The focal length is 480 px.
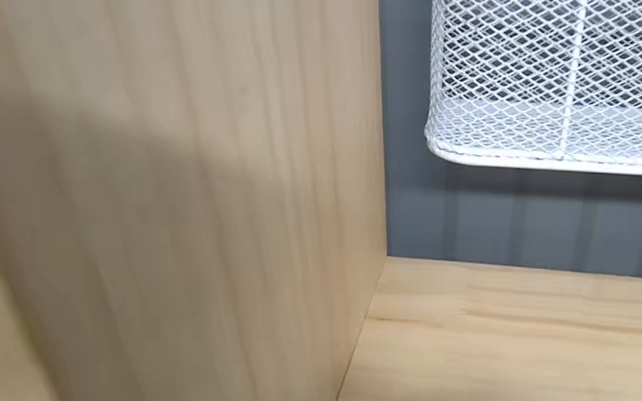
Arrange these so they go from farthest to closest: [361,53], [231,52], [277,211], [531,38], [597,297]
[531,38] > [597,297] > [361,53] > [277,211] > [231,52]

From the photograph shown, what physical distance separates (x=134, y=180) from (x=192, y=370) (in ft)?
0.126

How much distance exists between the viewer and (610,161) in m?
0.206

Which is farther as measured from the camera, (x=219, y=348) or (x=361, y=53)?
(x=361, y=53)

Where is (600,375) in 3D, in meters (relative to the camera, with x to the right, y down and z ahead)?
(0.123, 0.073, 0.190)

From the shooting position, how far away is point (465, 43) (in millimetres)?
291

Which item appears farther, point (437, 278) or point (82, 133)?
point (437, 278)

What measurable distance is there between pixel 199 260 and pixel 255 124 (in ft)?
0.115

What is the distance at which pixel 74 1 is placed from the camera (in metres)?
0.075

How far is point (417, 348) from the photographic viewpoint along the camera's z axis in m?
0.221

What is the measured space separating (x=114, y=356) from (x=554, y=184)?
1.131ft

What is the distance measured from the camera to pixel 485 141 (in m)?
0.224

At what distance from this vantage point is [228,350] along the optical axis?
116mm

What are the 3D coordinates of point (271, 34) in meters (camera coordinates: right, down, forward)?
(-0.011, -0.038, 0.128)

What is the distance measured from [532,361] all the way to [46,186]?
0.646 ft

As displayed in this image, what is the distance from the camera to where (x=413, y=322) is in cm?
23.7

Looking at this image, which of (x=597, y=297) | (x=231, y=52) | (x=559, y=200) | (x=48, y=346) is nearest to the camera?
(x=48, y=346)

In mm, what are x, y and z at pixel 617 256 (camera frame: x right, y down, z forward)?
(249, 44, 363)

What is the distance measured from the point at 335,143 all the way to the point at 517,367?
12.3 centimetres

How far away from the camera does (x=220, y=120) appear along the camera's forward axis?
0.109 meters

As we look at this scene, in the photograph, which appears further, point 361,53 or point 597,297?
point 597,297

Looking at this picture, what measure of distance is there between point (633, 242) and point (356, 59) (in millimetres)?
300

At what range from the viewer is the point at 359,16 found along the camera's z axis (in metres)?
0.201
